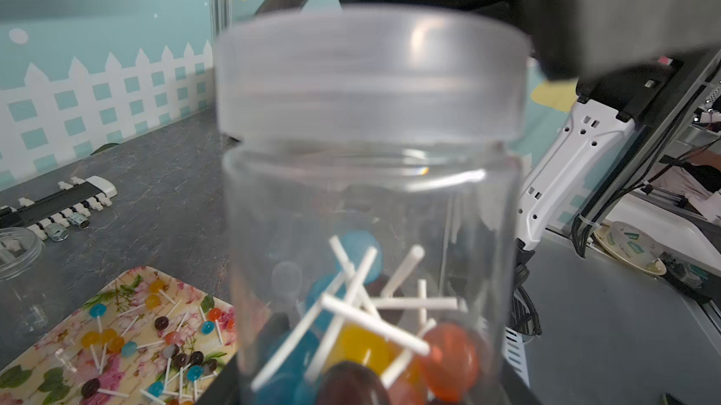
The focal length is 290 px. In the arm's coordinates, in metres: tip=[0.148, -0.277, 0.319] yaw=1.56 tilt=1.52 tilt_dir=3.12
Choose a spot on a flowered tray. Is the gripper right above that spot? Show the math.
Flowered tray: at (32, 399)
Where the gripper would land: below the image
Error right in the image ≈ -0.267 m
Error up in the image ≈ 0.080 m
Image right, in the arm's axes = (cos(yaw), sin(yaw)) = (cos(1.56), sin(1.56)) = (0.011, 1.000)
Image up, in the arm's axes = (-sin(yaw), cos(yaw)) = (-1.000, 0.011)
Move = error right × image right + error up × image up = -0.267 × (0.011, 1.000) + 0.080 × (-1.000, 0.011) = (-0.083, -0.266) m
Target = tip + move = (0.148, -0.277) + (-0.083, -0.266) = (0.065, -0.543) m
Length of the move = √((-0.083)² + (-0.266)²) = 0.279 m
Lined up (within 0.02 m)? 0.279 ≥ 0.02, so no
